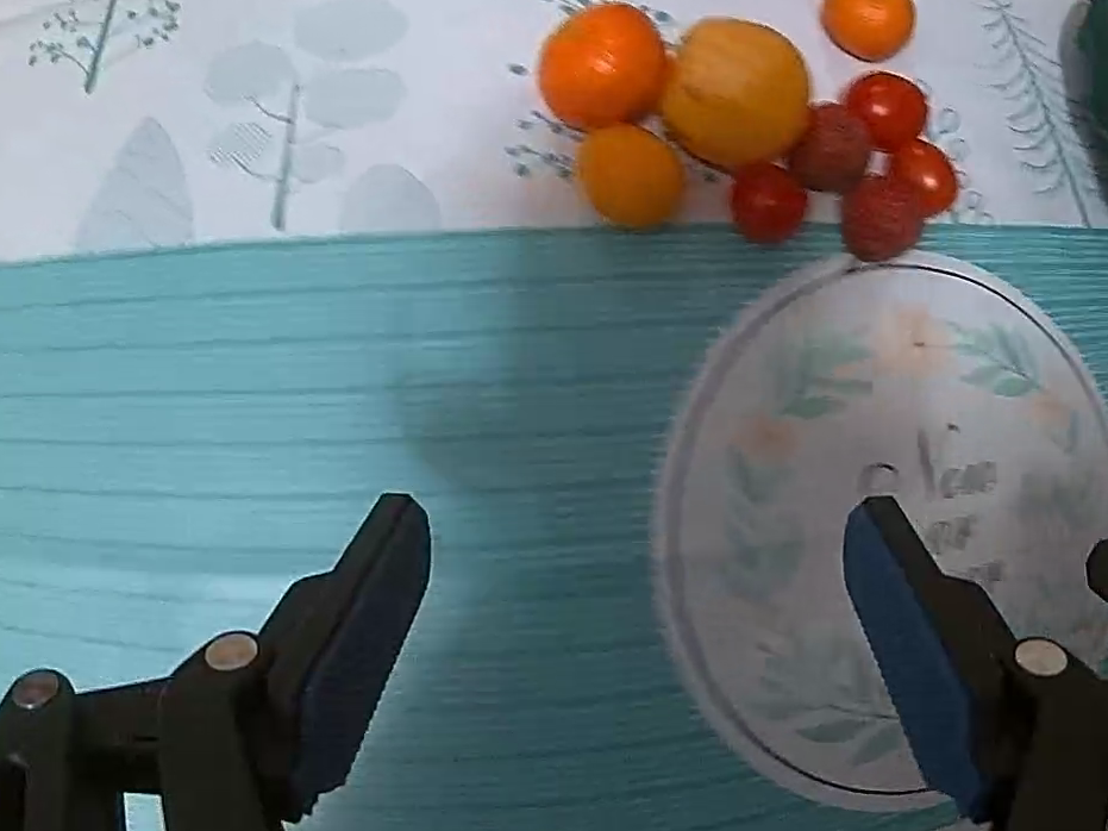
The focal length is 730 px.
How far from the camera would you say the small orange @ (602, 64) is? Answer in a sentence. From the viewpoint of this photo, the small orange @ (602, 64) is 22.6 centimeters away.
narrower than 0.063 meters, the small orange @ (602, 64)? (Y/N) Y
